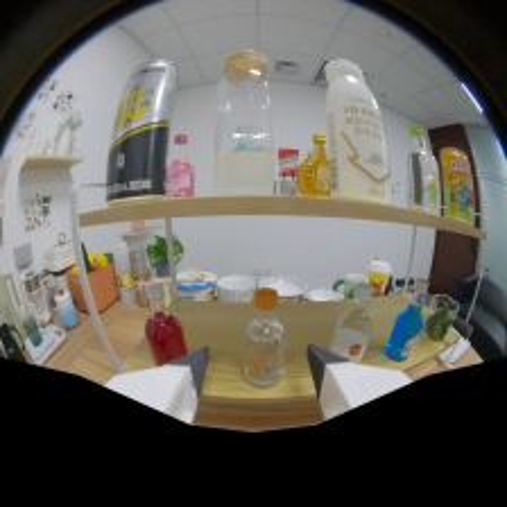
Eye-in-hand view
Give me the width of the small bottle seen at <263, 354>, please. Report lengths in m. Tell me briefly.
Best guess: 0.032 meters.

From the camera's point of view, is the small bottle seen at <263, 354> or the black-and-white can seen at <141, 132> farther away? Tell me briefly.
Probably the small bottle.

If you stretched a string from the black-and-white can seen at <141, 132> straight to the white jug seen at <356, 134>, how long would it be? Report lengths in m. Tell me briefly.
Somewhere around 0.158 meters.

